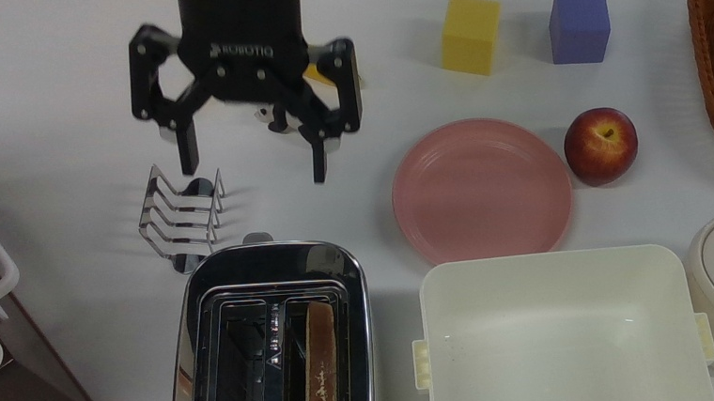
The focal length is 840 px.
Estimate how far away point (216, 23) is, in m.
0.503
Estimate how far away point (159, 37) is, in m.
0.543
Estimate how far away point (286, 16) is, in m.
0.517
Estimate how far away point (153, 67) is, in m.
0.550
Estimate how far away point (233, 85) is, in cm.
55.6
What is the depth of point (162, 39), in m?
0.542
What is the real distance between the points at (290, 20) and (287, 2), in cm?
1.4
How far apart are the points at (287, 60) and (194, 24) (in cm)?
6.2
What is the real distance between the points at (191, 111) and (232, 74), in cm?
4.2
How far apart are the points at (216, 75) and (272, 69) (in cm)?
3.6
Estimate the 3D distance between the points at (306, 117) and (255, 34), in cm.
7.7
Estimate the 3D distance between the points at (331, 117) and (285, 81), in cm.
4.2
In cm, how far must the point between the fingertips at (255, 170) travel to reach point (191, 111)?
6.6
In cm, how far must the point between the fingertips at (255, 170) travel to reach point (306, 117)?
6.8
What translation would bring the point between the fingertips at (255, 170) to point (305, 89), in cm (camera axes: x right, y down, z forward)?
4.4, -5.3, -3.3
